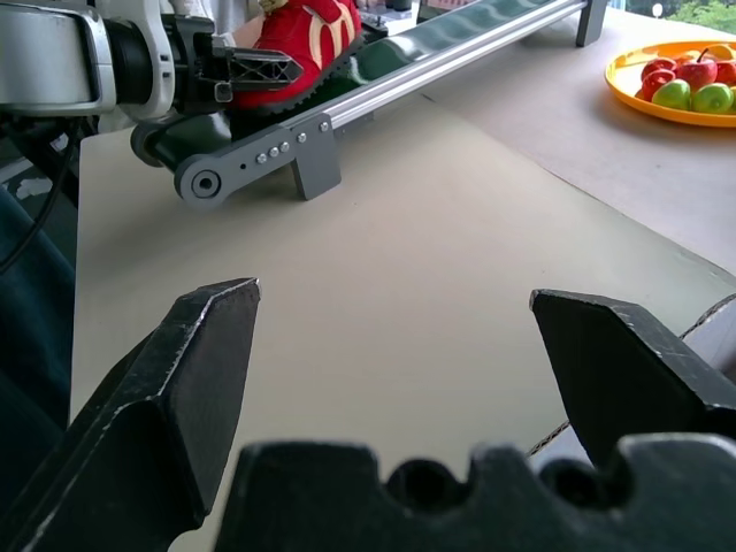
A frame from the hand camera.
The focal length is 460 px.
What's the camera depth reading for point x=131, y=112 in metres?
Answer:
0.291 meters
How far do you reckon point x=653, y=260 is from point x=353, y=178 in metres?
Answer:
0.242 meters
Ranking point x=353, y=178 and point x=482, y=236 by distance from the camera, which comes out farther?
Answer:
Point x=353, y=178
I'd like the distance from the camera to point x=703, y=383. Report lengths in metres.
Answer:
0.061 meters
which one is more distant point x=653, y=260 or point x=644, y=315
Answer:
Point x=653, y=260
Q: distance between point x=703, y=383 and point x=460, y=147 in metres?
Answer:
0.397 meters
Tell me how far it is between point x=644, y=315 and point x=482, y=236. Report lengths in metres.
Answer:
0.263 meters
